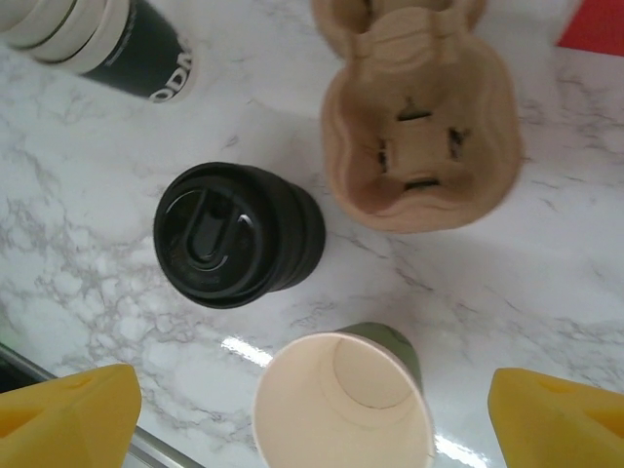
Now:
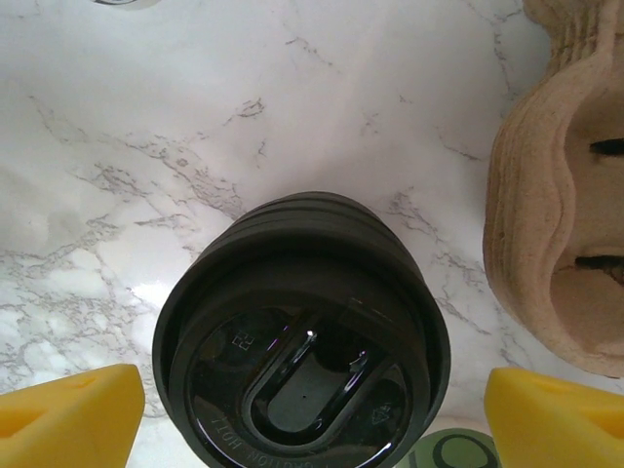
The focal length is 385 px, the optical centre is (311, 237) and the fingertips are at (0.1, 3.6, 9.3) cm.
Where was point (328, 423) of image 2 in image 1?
[220, 250]
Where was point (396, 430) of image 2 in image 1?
[252, 252]
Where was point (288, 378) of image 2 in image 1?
[199, 226]
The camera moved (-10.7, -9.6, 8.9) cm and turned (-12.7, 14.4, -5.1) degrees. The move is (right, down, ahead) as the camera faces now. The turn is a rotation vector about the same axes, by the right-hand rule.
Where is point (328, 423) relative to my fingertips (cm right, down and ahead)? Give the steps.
Match in image 1: (220, 250)
Lens distortion: small
Corrected for the turn = (220, 250) rotated by (12.7, -14.4, 5.1) degrees = (109, 146)
Shift in y = 146 - 423 = -277 px
Pixels from centre = 146 - 237 = -91 px
Depth = (focal length * move down - pixels from centre * move ahead) / shift = (385 * (-9.6) - (-91) * 8.9) / (-277) = (-3696 - (-809.9)) / (-277) = -2886.1 / (-277) = 10.4 cm
Right of the camera = (x - centre x) * depth / focal length = (328 - 311) * 10.4 / 385 = 0.5 cm
Down from the camera = (y - centre y) * depth / focal length = (423 - 237) * 10.4 / 385 = 5.0 cm
From the fingertips = (right, down, depth) - fingertips = (0.5, 5.0, 10.4) - (0.1, 3.6, 9.3) = (0.4, 1.4, 1.1) cm
If I closed now, would that point be between the fingertips? maybe
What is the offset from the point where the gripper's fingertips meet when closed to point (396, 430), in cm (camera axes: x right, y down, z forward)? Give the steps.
Match in image 1: (252, 252)
Lens distortion: small
Corrected for the turn = (252, 252) rotated by (12.7, -14.4, 5.1) degrees = (147, 153)
Shift in y = 153 - 430 = -277 px
Pixels from centre = 153 - 237 = -84 px
Depth = (focal length * move down - pixels from centre * move ahead) / shift = (385 * (-9.6) - (-84) * 8.9) / (-277) = (-3696 - (-747.6)) / (-277) = -2948.4 / (-277) = 10.6 cm
Right of the camera = (x - centre x) * depth / focal length = (396 - 311) * 10.6 / 385 = 2.3 cm
Down from the camera = (y - centre y) * depth / focal length = (430 - 237) * 10.6 / 385 = 5.3 cm
From the fingertips = (right, down, depth) - fingertips = (2.3, 5.3, 10.6) - (0.1, 3.6, 9.3) = (2.2, 1.7, 1.3) cm
If I closed now, would that point be between the fingertips? no
